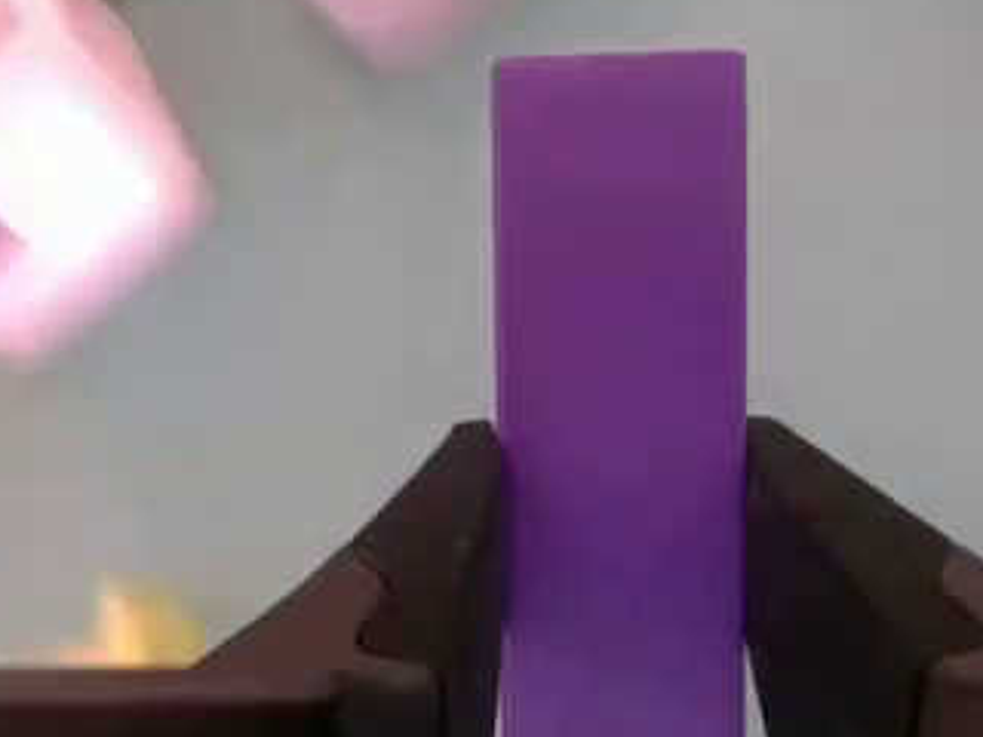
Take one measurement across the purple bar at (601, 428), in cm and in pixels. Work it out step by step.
Physical size ~ 2.3 cm
Edges: (502, 428), (744, 428)
Apparent size = 744 - 502 = 242 px
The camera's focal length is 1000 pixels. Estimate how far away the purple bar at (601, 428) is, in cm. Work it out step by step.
Distance from the camera = focal length * physical size / apparent size = 1000 * 2.3 / 242 = 9.5 cm
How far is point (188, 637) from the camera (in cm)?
29.7
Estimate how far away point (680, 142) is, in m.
0.09
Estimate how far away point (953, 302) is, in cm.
23.6
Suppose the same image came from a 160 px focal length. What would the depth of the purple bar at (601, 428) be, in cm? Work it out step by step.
Distance from the camera = focal length * physical size / apparent size = 160 * 2.3 / 242 = 1.5 cm
